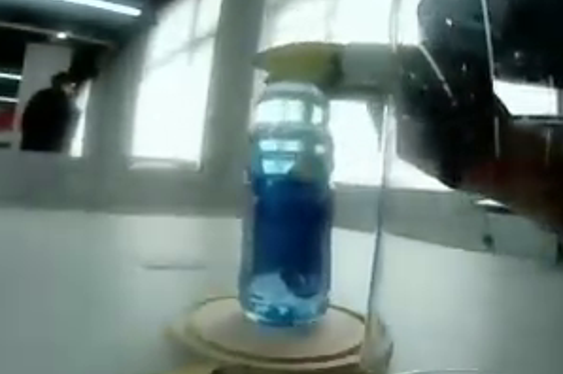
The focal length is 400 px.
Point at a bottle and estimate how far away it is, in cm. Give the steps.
Location: (290, 195)
Edges: (248, 202), (331, 205)
Apparent size = √((331 - 248)² + (205 - 202)²) = 83 px
Actual size ≈ 6.1 cm
Distance = focal length · actual size / apparent size = 400 · 6.1 / 83 = 29.4 cm
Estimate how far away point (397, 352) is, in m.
0.312
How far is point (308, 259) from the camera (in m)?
0.294
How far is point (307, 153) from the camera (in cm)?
28.1
